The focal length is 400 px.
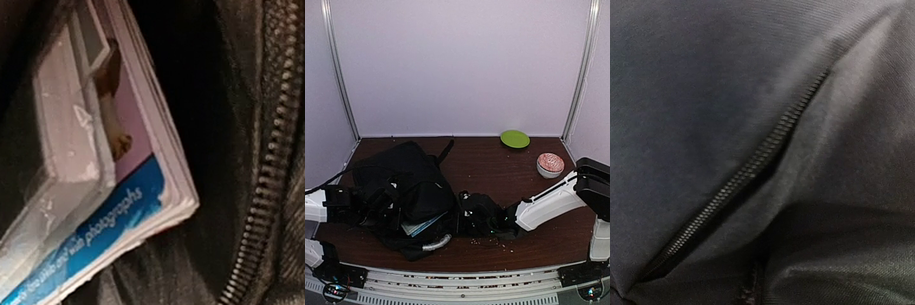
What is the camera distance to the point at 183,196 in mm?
91

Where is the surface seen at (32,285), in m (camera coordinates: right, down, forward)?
(-0.041, 0.044, 0.125)

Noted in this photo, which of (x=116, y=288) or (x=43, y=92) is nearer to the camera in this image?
(x=43, y=92)

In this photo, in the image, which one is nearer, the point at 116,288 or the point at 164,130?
the point at 164,130

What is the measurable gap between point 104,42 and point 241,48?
0.04 m

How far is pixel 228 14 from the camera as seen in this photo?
0.11 m

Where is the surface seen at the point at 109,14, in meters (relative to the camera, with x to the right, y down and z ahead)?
(-0.012, -0.037, 0.103)

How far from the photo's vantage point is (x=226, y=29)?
0.359 ft

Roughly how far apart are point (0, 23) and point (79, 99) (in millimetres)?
27

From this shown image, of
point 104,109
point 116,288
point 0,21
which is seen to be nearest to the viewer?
point 0,21

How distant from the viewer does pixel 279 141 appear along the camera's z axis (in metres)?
0.09

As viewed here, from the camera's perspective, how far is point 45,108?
3.61 inches

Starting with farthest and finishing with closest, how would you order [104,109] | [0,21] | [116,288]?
[116,288], [104,109], [0,21]

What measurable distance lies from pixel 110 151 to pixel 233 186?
0.118 ft

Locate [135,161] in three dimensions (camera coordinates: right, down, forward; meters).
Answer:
(-0.004, 0.002, 0.097)

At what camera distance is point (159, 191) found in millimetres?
93

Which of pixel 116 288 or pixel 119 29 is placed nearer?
pixel 119 29

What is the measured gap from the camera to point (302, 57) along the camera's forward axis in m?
0.09

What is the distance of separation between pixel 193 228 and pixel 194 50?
5.3 centimetres

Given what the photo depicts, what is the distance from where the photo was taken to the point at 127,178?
98 mm

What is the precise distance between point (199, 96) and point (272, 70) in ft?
0.09

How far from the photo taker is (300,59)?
0.09m
